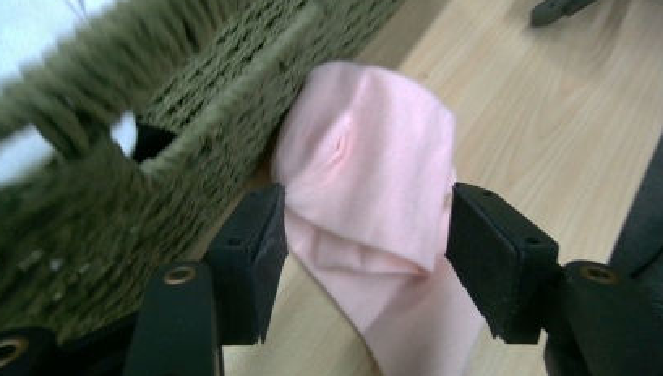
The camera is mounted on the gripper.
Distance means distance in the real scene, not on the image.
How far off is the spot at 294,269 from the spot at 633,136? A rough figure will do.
around 241 mm

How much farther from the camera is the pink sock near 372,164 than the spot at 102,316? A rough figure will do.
around 52 mm

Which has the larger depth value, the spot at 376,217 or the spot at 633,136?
the spot at 633,136

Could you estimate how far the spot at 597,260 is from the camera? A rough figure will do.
around 199 mm

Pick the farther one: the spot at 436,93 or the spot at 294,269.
the spot at 436,93

